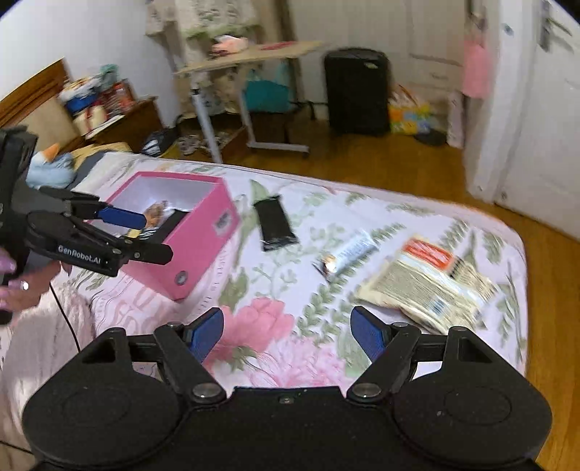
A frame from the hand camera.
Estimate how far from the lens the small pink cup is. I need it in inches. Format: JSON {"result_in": null}
is there a black bar here
Format: JSON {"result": true}
Report the point-to-point distance between the spot at column 369, row 66 and the wooden nightstand seen at column 122, row 119. I need it in inches. Format: JSON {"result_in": 53.6}
Distance of the spot at column 247, row 101 relative to the spot at column 330, row 234? I need it in inches. Format: JSON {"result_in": 53.1}
How far away does the spot at column 341, row 248 sit from the point where this was shot? I need it in inches. Format: JSON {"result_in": 16.4}
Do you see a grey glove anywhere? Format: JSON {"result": false}
Where along the depth axis is the rolling side table, counting from the camera? I need it in inches. Format: JSON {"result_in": 34.9}
